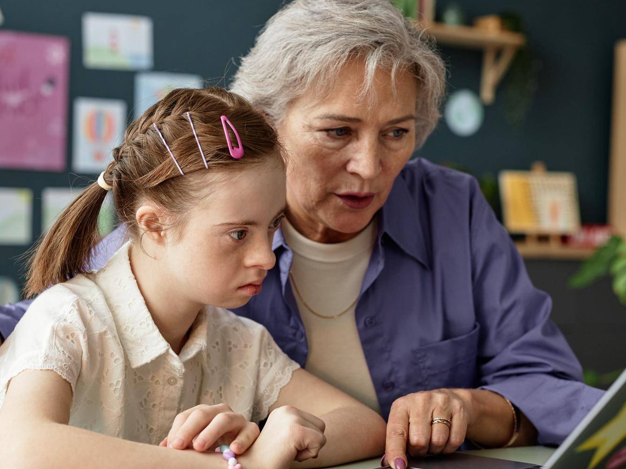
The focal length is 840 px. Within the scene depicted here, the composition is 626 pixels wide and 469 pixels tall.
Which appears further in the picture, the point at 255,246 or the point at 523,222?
the point at 523,222

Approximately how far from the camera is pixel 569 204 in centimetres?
459

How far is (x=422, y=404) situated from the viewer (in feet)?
3.57

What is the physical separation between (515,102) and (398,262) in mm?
3340

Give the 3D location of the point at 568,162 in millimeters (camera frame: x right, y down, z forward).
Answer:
(1450, -410, 4805)

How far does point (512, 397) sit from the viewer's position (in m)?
1.30

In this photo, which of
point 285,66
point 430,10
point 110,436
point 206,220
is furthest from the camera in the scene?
point 430,10

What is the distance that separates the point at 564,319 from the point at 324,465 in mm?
3466

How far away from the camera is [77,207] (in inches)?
45.6

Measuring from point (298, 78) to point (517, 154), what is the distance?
3.48 metres

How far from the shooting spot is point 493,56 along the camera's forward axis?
450 centimetres

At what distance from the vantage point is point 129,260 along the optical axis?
1.18 meters

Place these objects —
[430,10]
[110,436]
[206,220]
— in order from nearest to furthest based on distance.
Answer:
1. [110,436]
2. [206,220]
3. [430,10]

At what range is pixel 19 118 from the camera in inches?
135

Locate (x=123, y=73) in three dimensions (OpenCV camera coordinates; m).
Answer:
(-0.82, -0.69, 3.64)

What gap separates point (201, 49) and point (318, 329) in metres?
2.61

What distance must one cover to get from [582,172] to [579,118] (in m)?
0.31

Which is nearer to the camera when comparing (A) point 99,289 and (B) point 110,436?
(B) point 110,436

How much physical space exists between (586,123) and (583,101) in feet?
0.41

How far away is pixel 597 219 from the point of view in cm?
489

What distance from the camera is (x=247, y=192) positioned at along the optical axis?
1.08 m

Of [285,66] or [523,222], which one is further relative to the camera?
[523,222]

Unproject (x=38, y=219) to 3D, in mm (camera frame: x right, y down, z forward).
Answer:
(-1138, -64, 3492)
